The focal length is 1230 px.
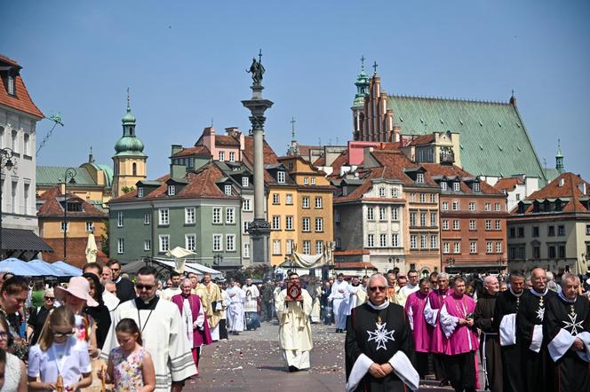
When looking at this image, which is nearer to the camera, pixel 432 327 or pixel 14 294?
pixel 14 294

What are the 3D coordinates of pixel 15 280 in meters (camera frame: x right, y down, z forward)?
(-2.41, 0.73, 10.58)

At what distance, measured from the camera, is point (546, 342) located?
12.9 meters

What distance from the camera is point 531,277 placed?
13.5 m

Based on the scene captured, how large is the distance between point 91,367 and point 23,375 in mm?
1554

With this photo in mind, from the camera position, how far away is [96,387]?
9859 mm

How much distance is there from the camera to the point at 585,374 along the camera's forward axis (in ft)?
40.9

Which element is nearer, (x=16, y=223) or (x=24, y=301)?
(x=24, y=301)

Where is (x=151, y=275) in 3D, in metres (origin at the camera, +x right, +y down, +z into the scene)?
(-1.19, 0.66, 10.17)

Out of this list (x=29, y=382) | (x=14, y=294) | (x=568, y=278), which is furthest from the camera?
(x=568, y=278)

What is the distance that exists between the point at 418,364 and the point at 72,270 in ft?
55.8

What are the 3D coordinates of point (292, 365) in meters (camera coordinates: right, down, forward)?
(-0.04, 2.93, 21.17)

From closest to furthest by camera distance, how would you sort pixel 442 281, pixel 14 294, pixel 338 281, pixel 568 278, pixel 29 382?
pixel 29 382, pixel 14 294, pixel 568 278, pixel 442 281, pixel 338 281

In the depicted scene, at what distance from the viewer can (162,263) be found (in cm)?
4416

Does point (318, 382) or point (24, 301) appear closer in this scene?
point (24, 301)

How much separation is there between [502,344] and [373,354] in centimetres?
423

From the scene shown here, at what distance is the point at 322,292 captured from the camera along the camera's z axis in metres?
48.2

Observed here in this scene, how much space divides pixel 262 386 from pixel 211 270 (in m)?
32.4

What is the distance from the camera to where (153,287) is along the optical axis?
10164mm

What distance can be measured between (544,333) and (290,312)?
9.27 m

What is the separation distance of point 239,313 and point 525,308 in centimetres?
2647

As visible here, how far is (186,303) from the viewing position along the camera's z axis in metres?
17.5

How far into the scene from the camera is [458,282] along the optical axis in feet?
55.3
